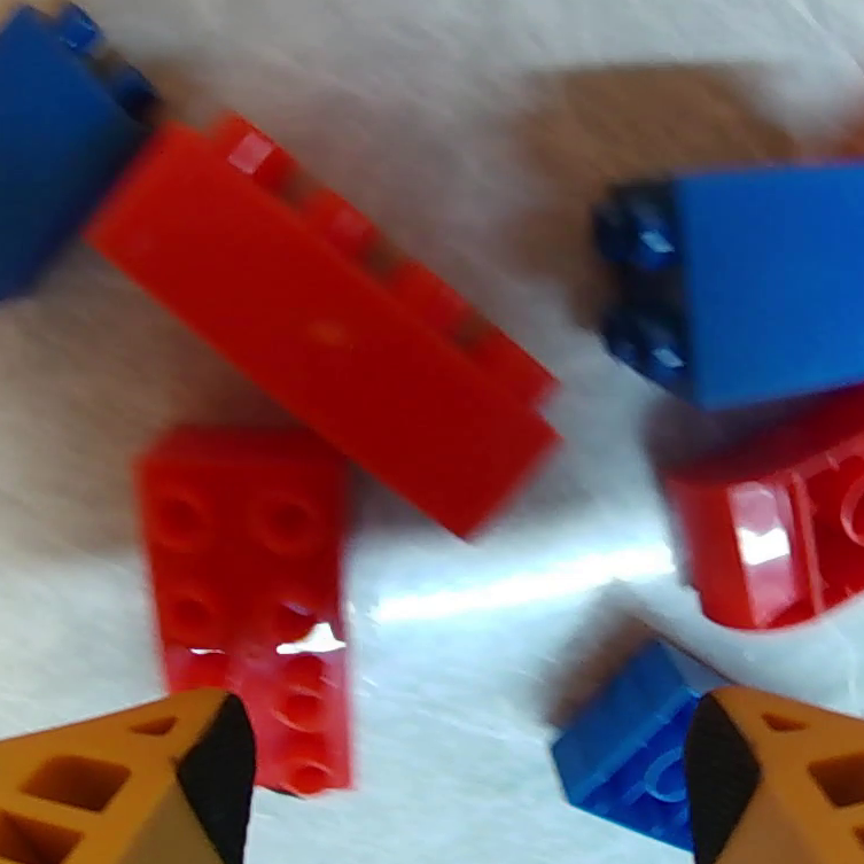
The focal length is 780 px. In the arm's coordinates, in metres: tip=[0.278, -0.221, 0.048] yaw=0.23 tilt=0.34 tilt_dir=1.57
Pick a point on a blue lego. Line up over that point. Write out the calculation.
Blue lego: pixel (762, 285)
Where the gripper would land: (391, 565)
Offset right in the picture ≈ 0.047 m
Offset up in the picture ≈ 0.052 m
Picture right, in the arm's axes = (cos(yaw), sin(yaw)) = (cos(0.23), sin(0.23)) = (0.974, 0.228)
Picture up, in the arm's axes = (-sin(yaw), cos(yaw)) = (-0.228, 0.974)
Move = offset right × picture right + offset up × picture up = 0.047 × (0.974, 0.228) + 0.052 × (-0.228, 0.974) = (0.034, 0.061) m
Goal = tip + move = (0.278, -0.221) + (0.034, 0.061) = (0.312, -0.160) m
Distance to move = √(0.034² + 0.061²) = 0.070 m
Lined up before moving (within 0.02 m)? 0.070 ≥ 0.02, so no
